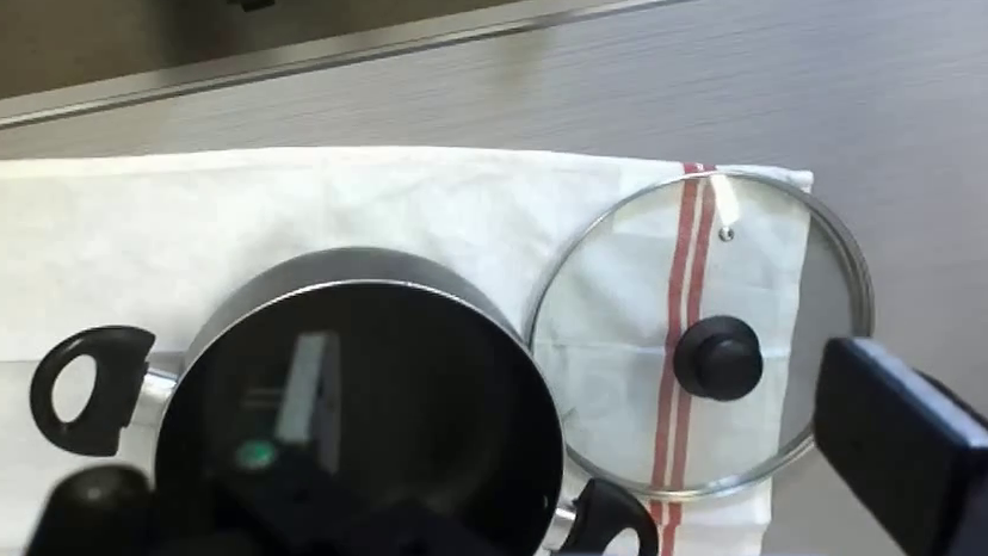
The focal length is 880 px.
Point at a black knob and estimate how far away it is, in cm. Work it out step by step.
Pixel: (722, 358)
Edges: (672, 358), (763, 358)
Apparent size = 763 - 672 = 91 px
Real size ~ 6.2 cm
Depth = focal length * real size / apparent size = 880 * 6.2 / 91 = 60.0 cm
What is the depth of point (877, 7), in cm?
57.7
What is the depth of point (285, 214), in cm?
59.0
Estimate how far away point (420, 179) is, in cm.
59.0
